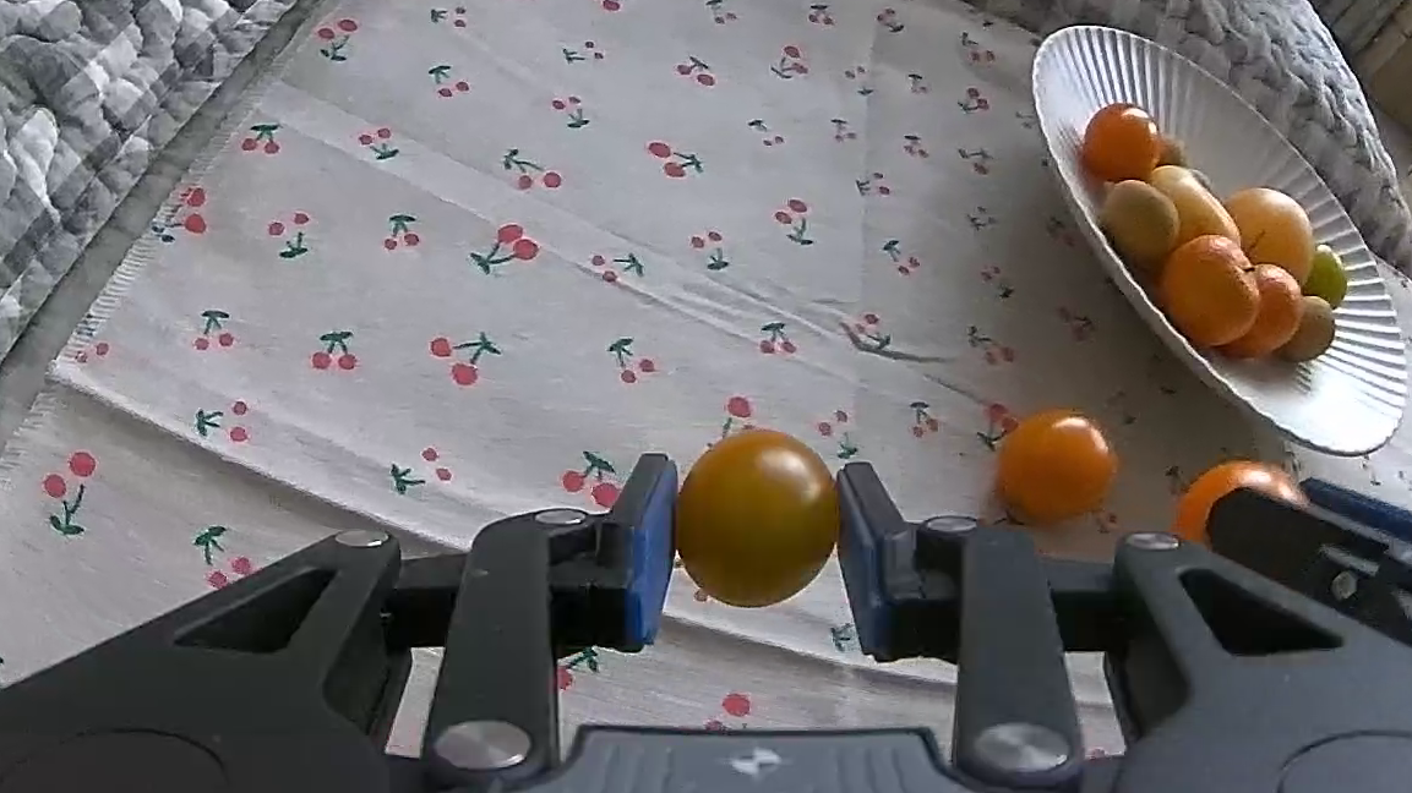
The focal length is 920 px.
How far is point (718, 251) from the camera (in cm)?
26.6
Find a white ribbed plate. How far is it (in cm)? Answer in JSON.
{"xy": [1342, 403], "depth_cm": 30.0}
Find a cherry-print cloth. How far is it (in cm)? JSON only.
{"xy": [614, 170], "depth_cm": 26.8}
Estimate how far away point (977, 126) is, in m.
0.363
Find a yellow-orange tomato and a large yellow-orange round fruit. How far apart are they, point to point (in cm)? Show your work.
Yellow-orange tomato: at (1057, 469), depth ≈ 23.9 cm
Large yellow-orange round fruit: at (757, 518), depth ≈ 13.7 cm
Difference across the image ≈ 8.5 cm
Depth difference = 23.9 - 13.7 = 10.2 cm
Distance = √(difference across the image² + depth difference²) = √(8.5² + 10.2²) = 13.3 cm
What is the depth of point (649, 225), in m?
0.260
